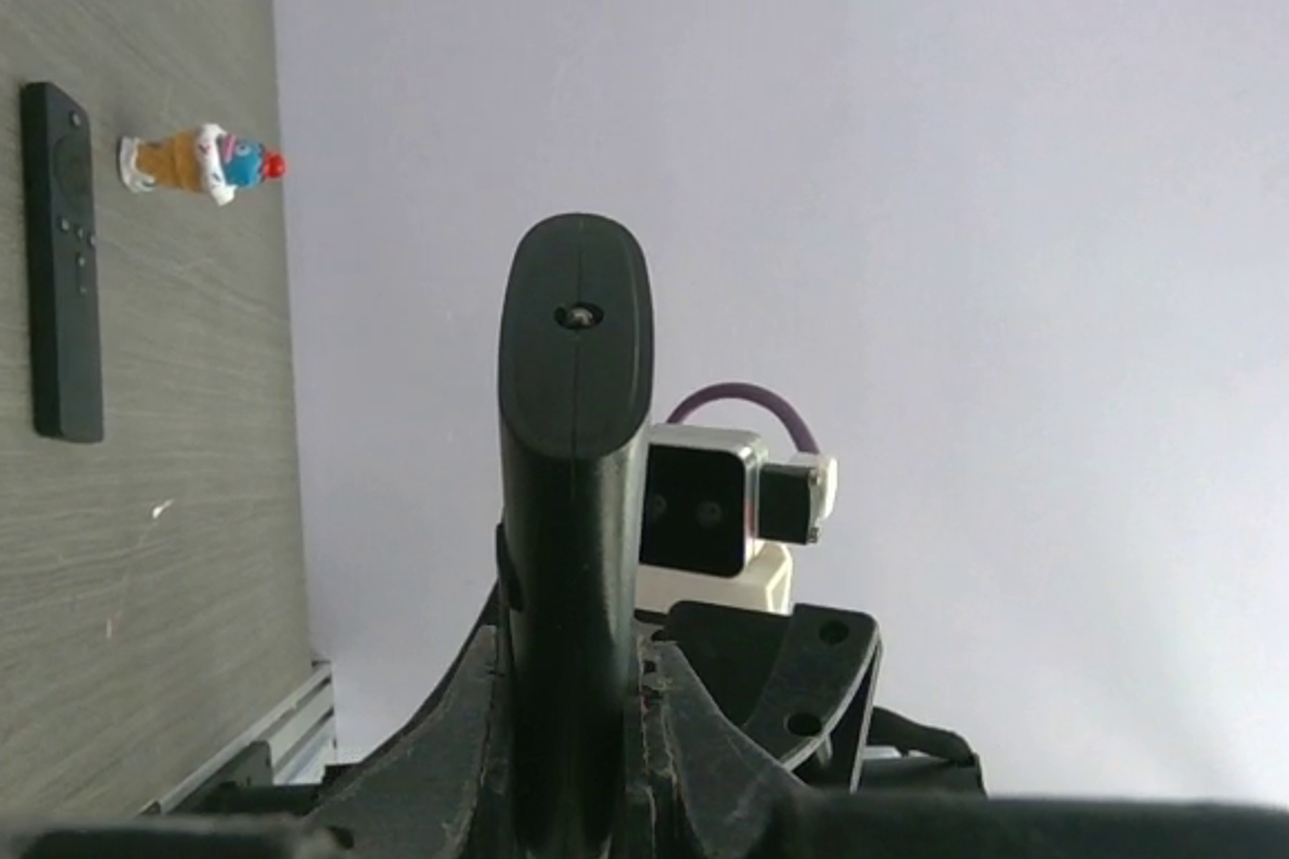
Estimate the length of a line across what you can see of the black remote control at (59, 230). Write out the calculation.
Actual size ≈ 15.1 cm
Edges: (53, 86), (69, 440)
Size in pixels = √((69 - 53)² + (440 - 86)²) = 354 px
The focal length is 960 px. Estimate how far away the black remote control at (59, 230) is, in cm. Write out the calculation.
Depth = focal length × actual size / size in pixels = 960 × 15.1 / 354 = 40.9 cm
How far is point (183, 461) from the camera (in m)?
0.562
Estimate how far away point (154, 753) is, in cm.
50.3
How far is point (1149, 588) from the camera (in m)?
0.888
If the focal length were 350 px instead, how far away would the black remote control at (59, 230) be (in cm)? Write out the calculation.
Depth = focal length × actual size / size in pixels = 350 × 15.1 / 354 = 14.9 cm
